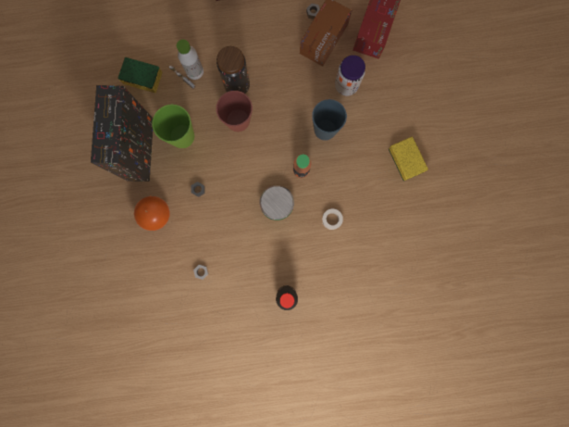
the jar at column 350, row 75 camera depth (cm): 103.8
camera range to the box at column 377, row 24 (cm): 109.1
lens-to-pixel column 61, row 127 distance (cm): 113.7
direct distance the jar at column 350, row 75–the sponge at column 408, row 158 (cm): 24.9
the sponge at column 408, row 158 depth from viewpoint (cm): 109.9
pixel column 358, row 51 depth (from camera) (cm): 115.3
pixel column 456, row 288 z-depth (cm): 109.7
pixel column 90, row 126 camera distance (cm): 113.7
